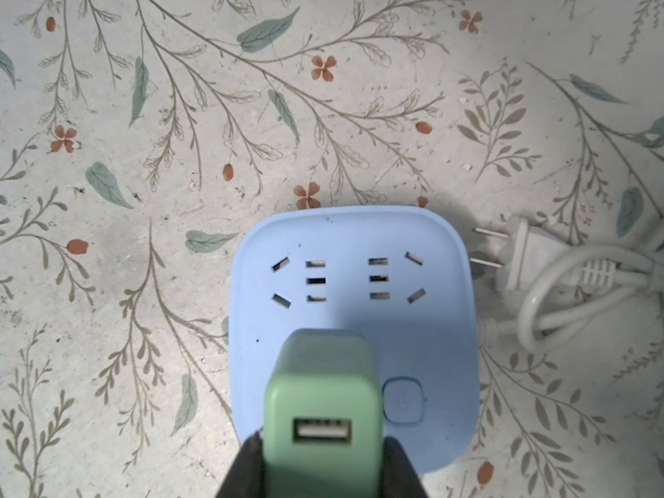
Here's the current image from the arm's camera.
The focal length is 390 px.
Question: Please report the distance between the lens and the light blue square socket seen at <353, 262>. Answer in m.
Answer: 0.155 metres.

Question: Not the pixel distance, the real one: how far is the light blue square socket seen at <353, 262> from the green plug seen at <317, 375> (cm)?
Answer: 7.7 centimetres.

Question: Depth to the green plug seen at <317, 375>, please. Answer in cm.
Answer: 8.2 centimetres.

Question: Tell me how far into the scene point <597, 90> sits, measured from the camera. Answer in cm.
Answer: 18.5 centimetres.

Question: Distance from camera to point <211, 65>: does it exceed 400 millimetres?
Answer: No.

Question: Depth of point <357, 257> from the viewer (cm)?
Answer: 15.5 centimetres.

